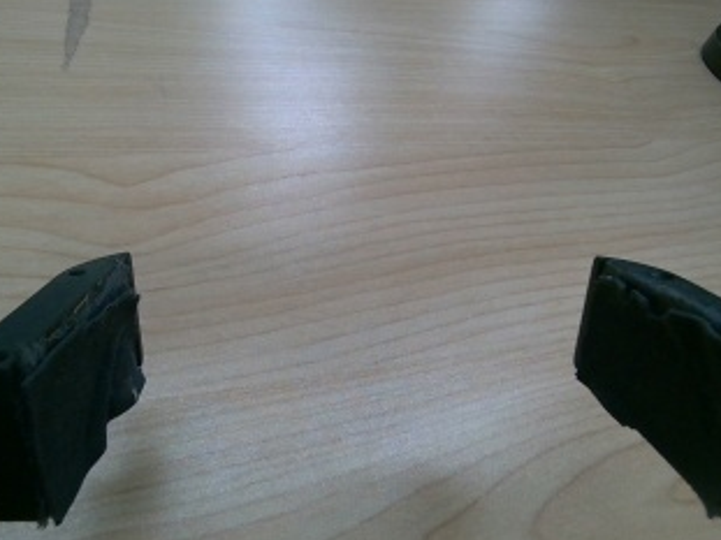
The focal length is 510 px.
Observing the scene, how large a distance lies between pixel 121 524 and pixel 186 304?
0.05 meters

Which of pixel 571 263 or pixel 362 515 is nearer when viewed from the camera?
pixel 362 515

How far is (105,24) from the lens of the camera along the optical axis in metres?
0.20

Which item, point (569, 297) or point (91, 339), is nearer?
point (91, 339)

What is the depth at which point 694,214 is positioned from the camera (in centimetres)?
20.7

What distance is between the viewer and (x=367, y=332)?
13.7 cm

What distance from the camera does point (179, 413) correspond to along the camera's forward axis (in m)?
0.11

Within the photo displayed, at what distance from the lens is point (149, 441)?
0.10 meters

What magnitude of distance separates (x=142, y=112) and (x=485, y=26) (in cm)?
19.5

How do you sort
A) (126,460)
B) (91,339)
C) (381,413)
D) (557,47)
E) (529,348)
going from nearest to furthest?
(91,339) → (126,460) → (381,413) → (529,348) → (557,47)

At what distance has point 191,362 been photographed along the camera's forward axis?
0.389 ft

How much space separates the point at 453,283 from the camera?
15.5 centimetres

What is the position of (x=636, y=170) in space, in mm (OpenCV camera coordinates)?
(112, -41, 219)

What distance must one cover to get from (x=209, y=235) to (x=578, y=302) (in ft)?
0.38

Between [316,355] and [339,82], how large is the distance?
13.2cm

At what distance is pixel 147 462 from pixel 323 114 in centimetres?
14.1

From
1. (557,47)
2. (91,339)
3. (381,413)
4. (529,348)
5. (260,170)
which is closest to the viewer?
(91,339)

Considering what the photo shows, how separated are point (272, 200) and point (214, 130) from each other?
39mm

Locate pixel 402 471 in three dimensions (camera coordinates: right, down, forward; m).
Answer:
(0.009, 0.046, 0.115)

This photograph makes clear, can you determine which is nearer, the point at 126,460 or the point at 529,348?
the point at 126,460

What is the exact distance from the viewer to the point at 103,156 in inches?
6.09

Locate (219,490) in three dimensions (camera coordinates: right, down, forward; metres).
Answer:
(-0.030, 0.046, 0.103)

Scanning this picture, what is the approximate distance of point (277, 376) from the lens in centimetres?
12.2
